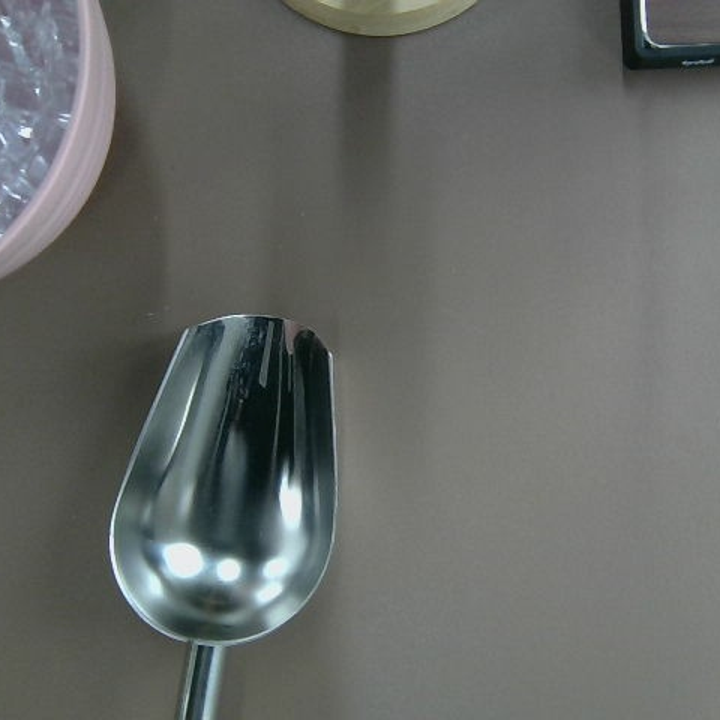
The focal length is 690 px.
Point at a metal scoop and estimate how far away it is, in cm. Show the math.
Position in the image: (222, 521)
Opposite edges: (184, 640), (293, 324)
Span in the image = √((293 - 184)² + (640 - 324)²) = 334 px
True span ≈ 14.9 cm
Depth = focal length · true span / span in the image = 690 · 14.9 / 334 = 30.8 cm
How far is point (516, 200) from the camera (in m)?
0.349
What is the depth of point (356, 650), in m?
0.352
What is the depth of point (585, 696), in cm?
35.7
